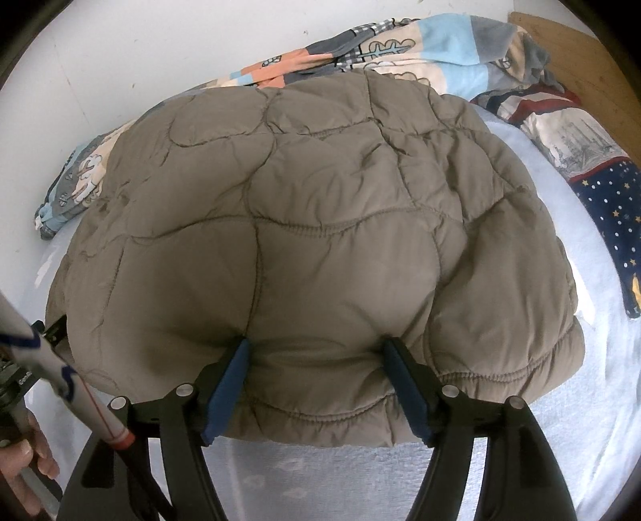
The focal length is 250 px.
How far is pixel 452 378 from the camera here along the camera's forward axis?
9.9cm

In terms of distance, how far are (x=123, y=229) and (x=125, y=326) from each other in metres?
0.072

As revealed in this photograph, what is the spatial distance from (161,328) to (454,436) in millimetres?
138

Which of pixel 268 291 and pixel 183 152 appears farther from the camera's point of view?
pixel 183 152

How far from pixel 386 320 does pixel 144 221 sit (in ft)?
0.525

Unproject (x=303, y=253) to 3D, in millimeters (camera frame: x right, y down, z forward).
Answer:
(-6, -11, 119)

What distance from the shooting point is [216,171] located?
0.140 m

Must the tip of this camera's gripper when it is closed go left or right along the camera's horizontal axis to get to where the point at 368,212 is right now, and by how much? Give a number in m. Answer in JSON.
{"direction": "right", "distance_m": 0.026}

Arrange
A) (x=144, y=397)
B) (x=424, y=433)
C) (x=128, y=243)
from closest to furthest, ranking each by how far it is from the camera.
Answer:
1. (x=424, y=433)
2. (x=144, y=397)
3. (x=128, y=243)

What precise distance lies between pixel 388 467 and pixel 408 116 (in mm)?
251

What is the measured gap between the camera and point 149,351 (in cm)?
10.7

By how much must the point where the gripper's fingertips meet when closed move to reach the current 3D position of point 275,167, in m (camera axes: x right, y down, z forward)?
(-0.026, -0.102, 0.008)

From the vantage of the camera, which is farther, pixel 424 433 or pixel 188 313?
pixel 188 313

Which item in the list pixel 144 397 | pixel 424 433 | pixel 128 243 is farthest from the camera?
pixel 128 243

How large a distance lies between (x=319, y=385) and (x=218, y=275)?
74mm

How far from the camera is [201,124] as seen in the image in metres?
0.155

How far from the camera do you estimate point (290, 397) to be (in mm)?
102

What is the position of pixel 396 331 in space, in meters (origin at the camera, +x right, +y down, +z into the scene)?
(0.039, 0.027, 0.114)

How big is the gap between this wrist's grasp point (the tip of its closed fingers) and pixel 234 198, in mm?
97

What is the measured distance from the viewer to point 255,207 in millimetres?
131

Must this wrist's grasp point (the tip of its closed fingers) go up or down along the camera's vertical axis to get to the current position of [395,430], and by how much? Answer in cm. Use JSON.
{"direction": "down", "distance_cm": 3.6}

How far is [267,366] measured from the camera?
10.8cm

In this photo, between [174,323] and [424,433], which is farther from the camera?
[174,323]

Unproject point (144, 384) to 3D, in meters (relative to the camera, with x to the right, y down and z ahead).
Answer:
(-0.095, 0.060, 0.101)

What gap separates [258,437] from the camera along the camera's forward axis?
0.335 feet

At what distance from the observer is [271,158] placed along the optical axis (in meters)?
0.142

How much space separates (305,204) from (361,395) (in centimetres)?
9.7
